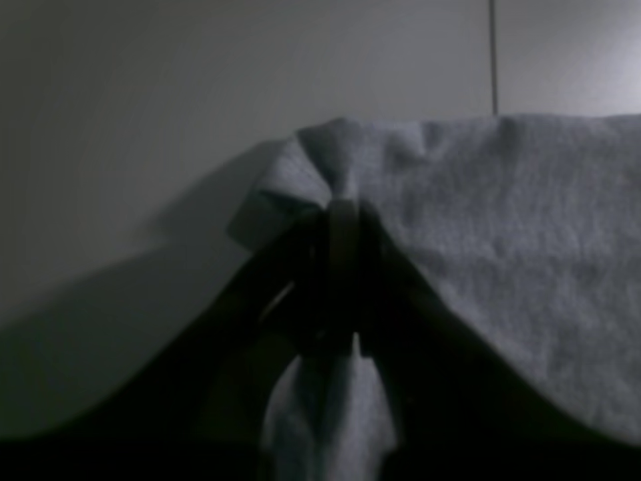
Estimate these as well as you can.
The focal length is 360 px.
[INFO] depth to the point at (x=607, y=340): 13.1 cm
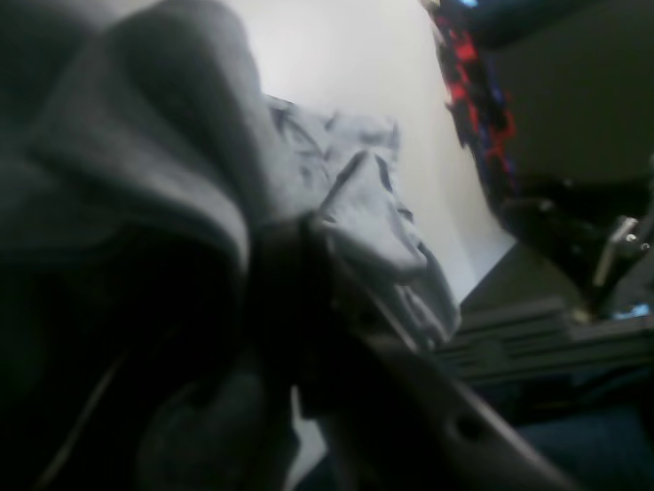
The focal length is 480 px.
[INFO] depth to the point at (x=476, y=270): 63.2 cm
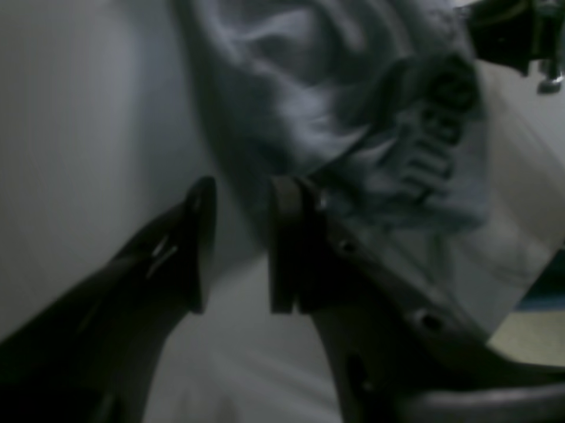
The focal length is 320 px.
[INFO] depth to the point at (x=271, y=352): 20.4 cm
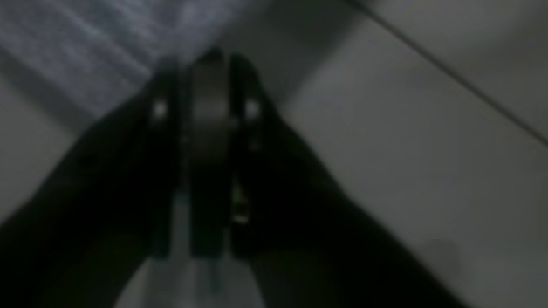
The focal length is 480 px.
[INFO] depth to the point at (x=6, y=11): 11.5 cm
